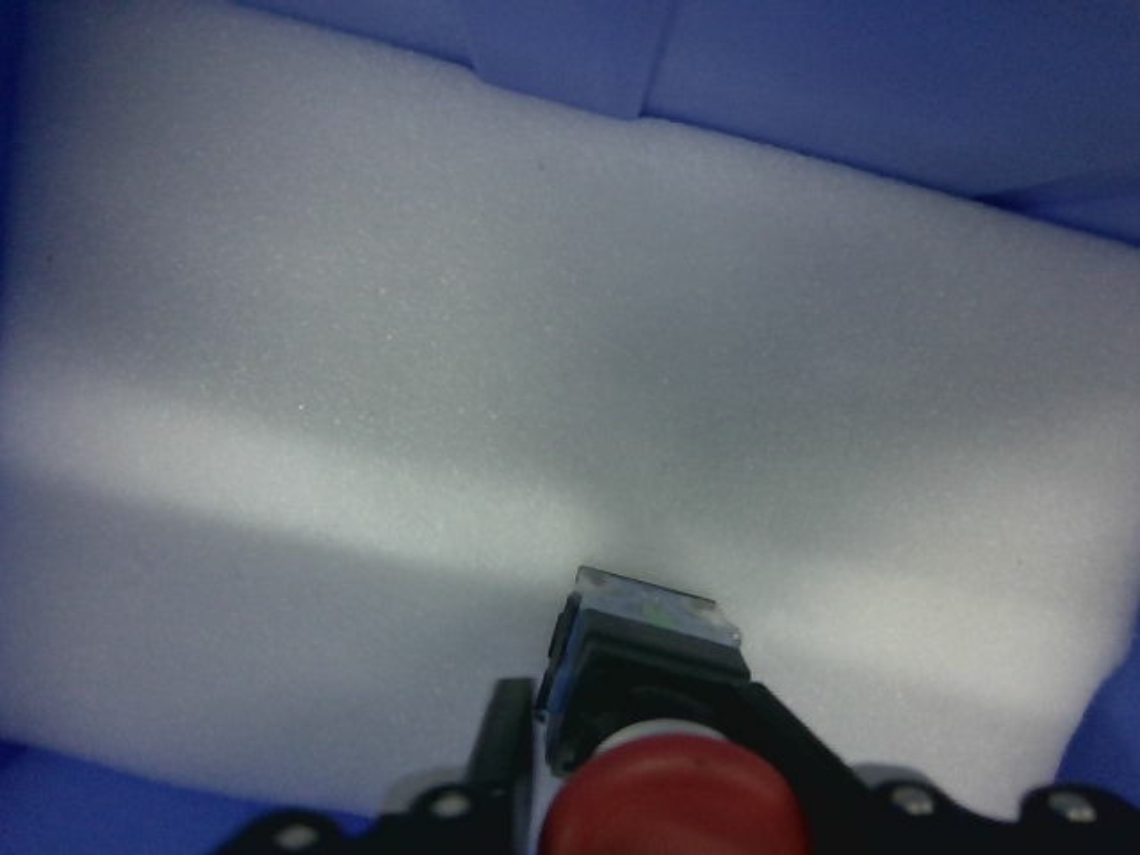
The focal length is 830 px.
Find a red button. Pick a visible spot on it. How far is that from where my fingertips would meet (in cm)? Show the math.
Where the fingertips would meet: pixel (634, 726), depth ~ 16.0 cm
Red button: pixel (659, 793), depth ~ 11.5 cm
Ahead = object depth - fingertip depth = 11.5 - 16.0 = -4.5 cm
Right of the fingertips ~ 0.0 cm
Down from the fingertips ~ -0.7 cm
Straight-line distance = sqrt(ahead**2 + right**2 + down**2) = sqrt((-4.5)**2 + 0.0**2 + (-0.7)**2) = 4.6 cm
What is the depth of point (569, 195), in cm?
17.3
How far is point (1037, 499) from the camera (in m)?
0.184
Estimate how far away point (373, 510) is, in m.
0.185
